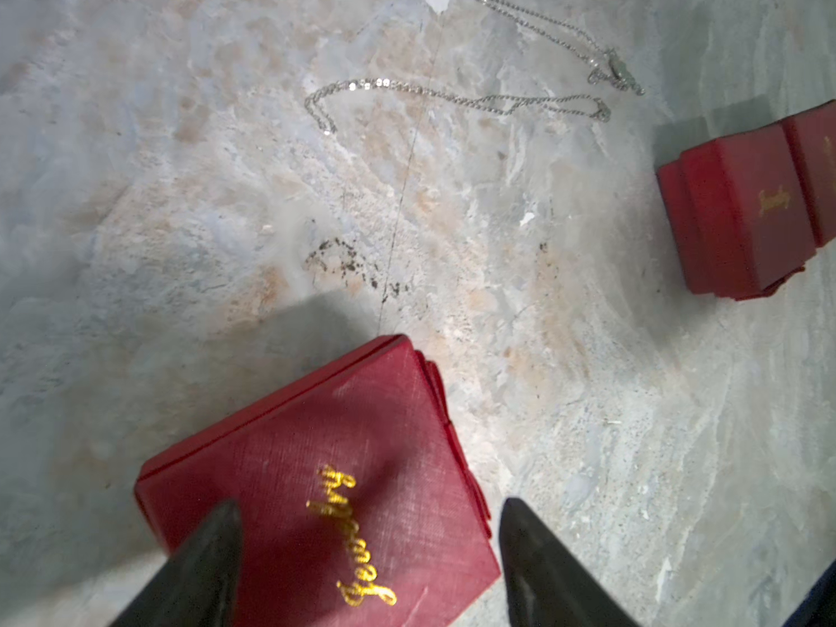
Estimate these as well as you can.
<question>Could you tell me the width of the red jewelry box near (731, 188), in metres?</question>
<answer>Approximately 0.082 m</answer>
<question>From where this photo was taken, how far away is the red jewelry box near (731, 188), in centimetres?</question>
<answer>Approximately 21.1 cm</answer>
